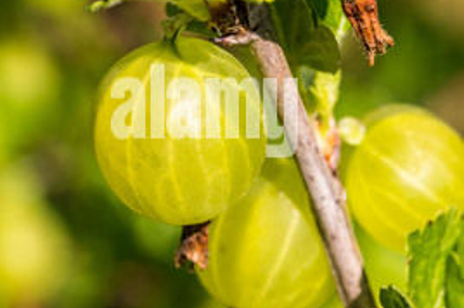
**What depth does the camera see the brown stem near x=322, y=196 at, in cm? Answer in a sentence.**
The brown stem near x=322, y=196 appears at a camera distance of 15.6 centimetres.

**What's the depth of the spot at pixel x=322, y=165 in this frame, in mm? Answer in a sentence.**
The estimated depth of the spot at pixel x=322, y=165 from the camera is 157 millimetres.

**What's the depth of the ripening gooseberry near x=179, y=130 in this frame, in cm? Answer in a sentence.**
Relative to the camera, the ripening gooseberry near x=179, y=130 sits at a depth of 14.3 centimetres.

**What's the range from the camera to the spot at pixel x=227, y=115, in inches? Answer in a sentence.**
The distance between the lens and the spot at pixel x=227, y=115 is 5.7 inches.

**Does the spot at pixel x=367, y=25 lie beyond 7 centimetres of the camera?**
yes

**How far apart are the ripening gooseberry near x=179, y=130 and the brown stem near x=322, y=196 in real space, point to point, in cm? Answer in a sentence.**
The vector from the ripening gooseberry near x=179, y=130 to the brown stem near x=322, y=196 has a length of 2.2 centimetres.

